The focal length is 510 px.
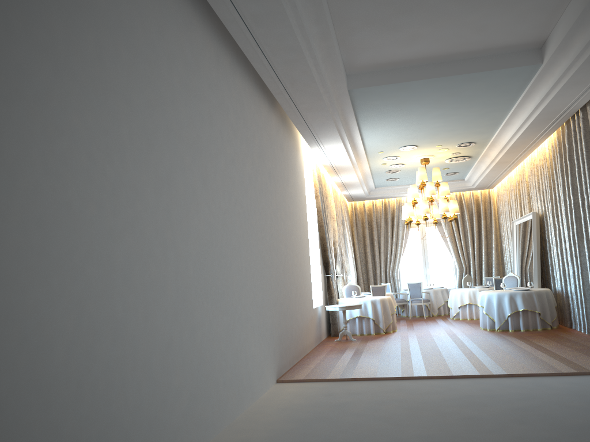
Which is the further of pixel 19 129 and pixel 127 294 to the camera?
pixel 127 294

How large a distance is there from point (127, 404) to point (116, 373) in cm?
25

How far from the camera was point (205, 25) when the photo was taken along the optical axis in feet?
17.9

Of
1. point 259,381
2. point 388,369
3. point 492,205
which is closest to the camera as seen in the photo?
point 259,381

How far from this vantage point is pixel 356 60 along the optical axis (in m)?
7.63

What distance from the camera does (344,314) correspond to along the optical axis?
11184 millimetres

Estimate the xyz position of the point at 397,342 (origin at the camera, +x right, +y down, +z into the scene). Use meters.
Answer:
(2.06, 2.45, 10.30)

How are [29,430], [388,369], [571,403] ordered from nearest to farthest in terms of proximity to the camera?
[29,430]
[571,403]
[388,369]

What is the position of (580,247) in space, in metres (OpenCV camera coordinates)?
(5.49, 0.51, 9.82)

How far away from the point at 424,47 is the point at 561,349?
519 centimetres

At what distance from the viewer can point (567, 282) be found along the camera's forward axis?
35.4ft

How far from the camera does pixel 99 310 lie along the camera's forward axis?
3087 mm

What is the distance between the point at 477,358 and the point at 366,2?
211 inches

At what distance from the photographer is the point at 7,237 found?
241 cm

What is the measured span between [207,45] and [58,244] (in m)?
3.36

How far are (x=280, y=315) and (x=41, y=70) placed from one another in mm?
5487

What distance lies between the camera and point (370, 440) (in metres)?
4.33

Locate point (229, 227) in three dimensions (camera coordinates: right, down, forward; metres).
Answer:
(-0.73, 0.07, 5.63)

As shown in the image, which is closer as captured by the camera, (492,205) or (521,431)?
(521,431)

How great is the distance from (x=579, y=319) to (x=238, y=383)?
7.90 meters

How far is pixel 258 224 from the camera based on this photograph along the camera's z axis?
688cm

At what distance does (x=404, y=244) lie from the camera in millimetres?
18008

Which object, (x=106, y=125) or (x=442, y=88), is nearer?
(x=106, y=125)
